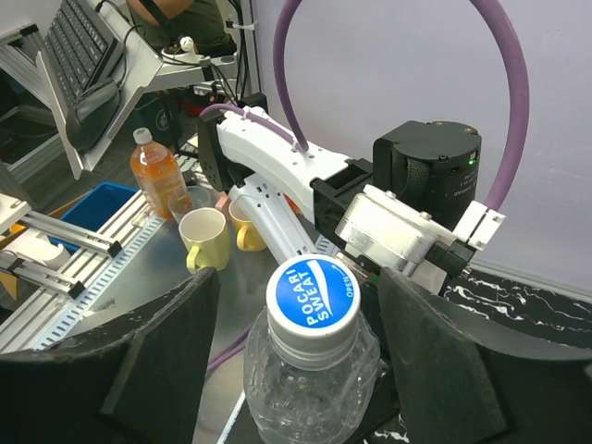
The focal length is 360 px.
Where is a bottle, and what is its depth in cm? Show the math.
Position in the image: (153, 162)
Edge pixels: (137, 130), (169, 198)
Apparent size = sqrt((169 - 137)^2 + (198 - 130)^2) = 75 px
Physical size ≈ 14.7 cm
Depth = focal length * physical size / apparent size = 360 * 14.7 / 75 = 70.6 cm
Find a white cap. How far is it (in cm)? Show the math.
Position in the image: (313, 291)
Edge pixels: (313, 254), (313, 369)
Apparent size = 369 - 254 = 115 px
Physical size ≈ 3.7 cm
Depth = focal length * physical size / apparent size = 360 * 3.7 / 115 = 11.6 cm
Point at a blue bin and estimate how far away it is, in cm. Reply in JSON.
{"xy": [109, 196], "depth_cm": 145.6}
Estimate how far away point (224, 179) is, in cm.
49.2
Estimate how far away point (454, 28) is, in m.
0.503
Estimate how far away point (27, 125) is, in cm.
228.0
